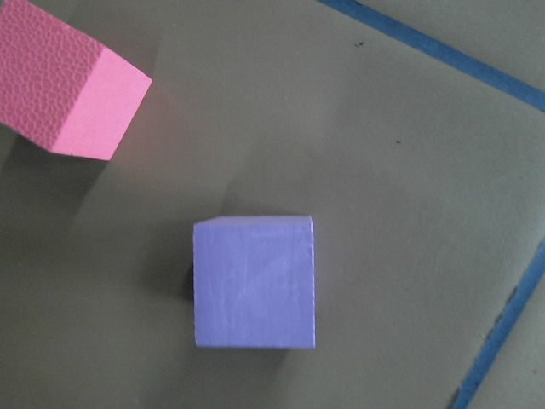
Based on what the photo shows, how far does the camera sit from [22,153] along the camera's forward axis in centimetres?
26.6

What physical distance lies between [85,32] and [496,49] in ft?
0.86

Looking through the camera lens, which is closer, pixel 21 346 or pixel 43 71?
pixel 43 71

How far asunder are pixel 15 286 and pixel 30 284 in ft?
0.04

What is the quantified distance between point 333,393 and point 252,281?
11.4cm

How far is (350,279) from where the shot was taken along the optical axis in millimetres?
250

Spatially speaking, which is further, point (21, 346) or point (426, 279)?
point (21, 346)

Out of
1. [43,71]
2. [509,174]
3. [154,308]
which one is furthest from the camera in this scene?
[154,308]

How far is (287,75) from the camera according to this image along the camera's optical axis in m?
0.25

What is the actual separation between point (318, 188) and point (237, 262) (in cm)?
8.2

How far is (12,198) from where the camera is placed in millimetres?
268

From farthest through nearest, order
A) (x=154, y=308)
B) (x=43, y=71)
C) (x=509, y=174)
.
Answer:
(x=154, y=308), (x=509, y=174), (x=43, y=71)

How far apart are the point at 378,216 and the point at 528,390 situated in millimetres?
142

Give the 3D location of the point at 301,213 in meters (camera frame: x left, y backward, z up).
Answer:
(-0.018, -0.251, -0.007)

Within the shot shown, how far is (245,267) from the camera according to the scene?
0.19 m

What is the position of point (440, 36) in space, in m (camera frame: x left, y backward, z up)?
(-0.102, -0.240, 0.102)

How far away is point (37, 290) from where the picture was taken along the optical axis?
26.8 cm

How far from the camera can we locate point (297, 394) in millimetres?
255

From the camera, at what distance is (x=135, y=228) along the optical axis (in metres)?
0.26

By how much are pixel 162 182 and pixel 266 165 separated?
0.07 metres

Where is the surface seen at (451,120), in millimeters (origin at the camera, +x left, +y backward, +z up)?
(-109, -241, 51)

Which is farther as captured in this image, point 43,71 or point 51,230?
point 51,230

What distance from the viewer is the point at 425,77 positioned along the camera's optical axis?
242mm
